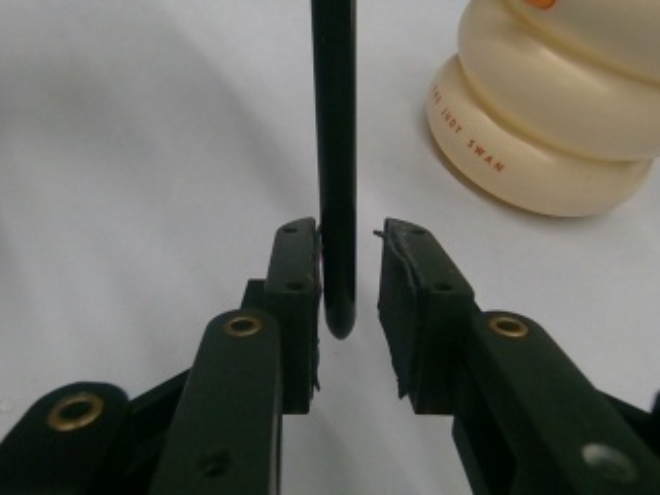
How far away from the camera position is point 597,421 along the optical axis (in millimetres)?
49

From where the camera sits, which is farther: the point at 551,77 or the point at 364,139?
the point at 364,139

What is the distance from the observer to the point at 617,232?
0.20 meters

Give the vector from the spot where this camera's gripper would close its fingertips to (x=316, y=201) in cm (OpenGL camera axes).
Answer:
(-1.0, 2.4, -5.8)

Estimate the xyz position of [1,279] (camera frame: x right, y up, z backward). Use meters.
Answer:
(-0.093, -0.009, -0.123)

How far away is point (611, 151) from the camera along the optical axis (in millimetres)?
162

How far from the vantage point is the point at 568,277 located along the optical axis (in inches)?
7.00

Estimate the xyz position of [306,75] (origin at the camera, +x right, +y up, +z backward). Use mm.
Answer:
(-12, 85, -221)

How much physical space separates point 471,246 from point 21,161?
165 millimetres

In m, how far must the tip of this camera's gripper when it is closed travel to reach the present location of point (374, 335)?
0.03

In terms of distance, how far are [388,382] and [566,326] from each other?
0.243 feet

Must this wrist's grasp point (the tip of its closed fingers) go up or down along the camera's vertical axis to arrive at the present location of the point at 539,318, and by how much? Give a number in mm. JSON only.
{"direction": "down", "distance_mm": 19}

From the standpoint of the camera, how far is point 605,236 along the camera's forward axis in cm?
19.9

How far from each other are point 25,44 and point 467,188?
0.20 meters

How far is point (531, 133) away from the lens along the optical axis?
167mm

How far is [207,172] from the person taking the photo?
0.17m

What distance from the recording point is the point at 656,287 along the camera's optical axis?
18.6cm

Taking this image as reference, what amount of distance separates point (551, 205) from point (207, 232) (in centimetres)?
13.4

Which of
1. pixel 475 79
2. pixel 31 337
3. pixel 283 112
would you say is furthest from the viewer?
pixel 283 112

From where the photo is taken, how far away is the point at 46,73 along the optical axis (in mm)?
178

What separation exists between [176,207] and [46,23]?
12.4cm

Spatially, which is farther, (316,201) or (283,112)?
(283,112)

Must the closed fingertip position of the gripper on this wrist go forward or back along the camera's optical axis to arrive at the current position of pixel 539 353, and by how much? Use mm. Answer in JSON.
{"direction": "back", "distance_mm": 52}

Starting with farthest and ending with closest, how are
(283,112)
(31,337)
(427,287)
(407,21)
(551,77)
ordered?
(407,21)
(283,112)
(551,77)
(31,337)
(427,287)

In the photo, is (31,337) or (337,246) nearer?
(337,246)

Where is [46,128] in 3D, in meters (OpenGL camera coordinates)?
(-0.104, 0.044, -0.160)

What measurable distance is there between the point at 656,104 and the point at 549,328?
0.08 m
